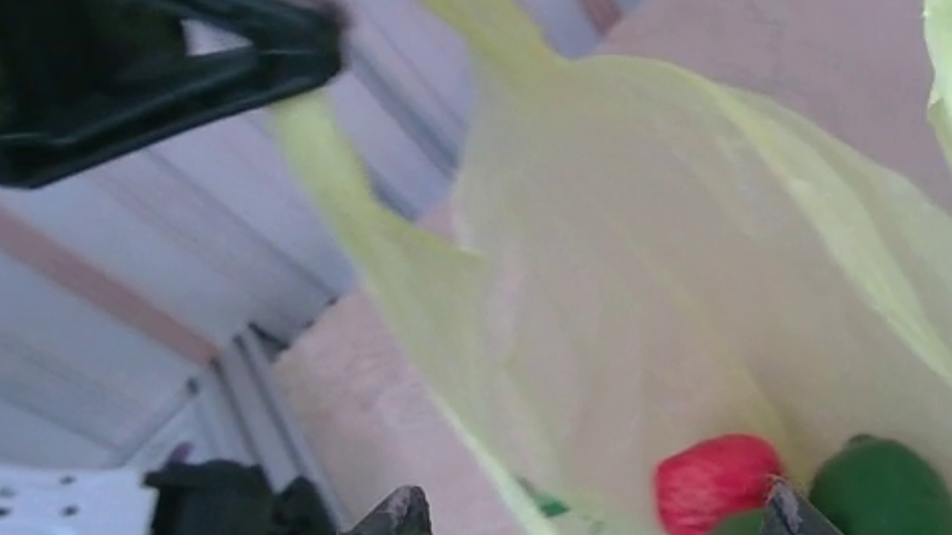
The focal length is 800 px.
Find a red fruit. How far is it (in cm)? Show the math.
Pixel: (716, 485)
Edges: (660, 522), (767, 442)
Size in the image = √((767 − 660)² + (522 − 442)²) = 134 px
True size ≈ 6.9 cm
Depth = focal length × true size / size in the image = 800 × 6.9 / 134 = 41.2 cm
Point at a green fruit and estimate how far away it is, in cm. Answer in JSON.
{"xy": [884, 515], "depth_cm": 34.8}
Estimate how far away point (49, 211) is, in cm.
63.3
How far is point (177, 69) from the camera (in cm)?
17.1
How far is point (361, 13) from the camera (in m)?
0.702
